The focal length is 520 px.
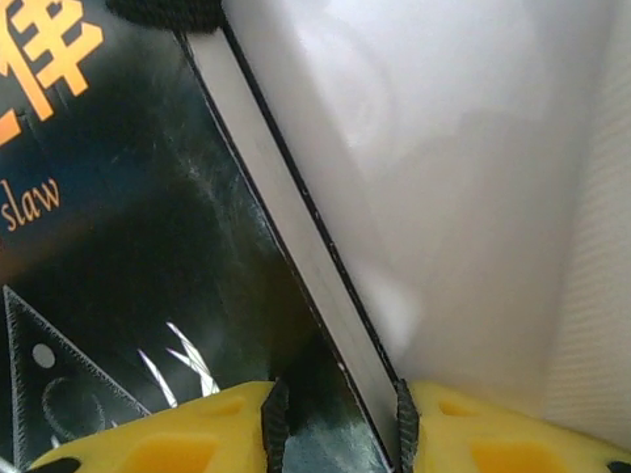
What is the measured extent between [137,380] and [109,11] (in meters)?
0.066

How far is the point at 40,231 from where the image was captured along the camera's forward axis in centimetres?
9.9

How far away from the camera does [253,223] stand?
0.259 ft

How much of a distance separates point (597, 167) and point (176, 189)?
6.1 centimetres

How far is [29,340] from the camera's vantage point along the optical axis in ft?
0.371

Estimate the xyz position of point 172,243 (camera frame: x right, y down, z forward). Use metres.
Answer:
(-0.024, 0.001, 0.086)

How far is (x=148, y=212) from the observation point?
0.086 metres

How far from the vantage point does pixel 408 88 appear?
0.241 ft

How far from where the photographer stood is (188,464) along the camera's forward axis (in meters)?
0.073

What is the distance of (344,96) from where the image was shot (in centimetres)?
7.9

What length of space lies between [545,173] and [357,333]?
0.127 ft

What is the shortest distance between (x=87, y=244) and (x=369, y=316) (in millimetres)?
53

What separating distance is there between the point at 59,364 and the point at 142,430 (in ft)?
0.158

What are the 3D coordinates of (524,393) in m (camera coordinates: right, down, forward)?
(0.034, 0.026, 0.083)

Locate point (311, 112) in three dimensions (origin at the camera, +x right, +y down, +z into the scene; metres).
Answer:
(-0.001, -0.020, 0.082)

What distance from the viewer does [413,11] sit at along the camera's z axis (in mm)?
69

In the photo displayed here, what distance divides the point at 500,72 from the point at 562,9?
0.40 inches

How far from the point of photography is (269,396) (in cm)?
8.3
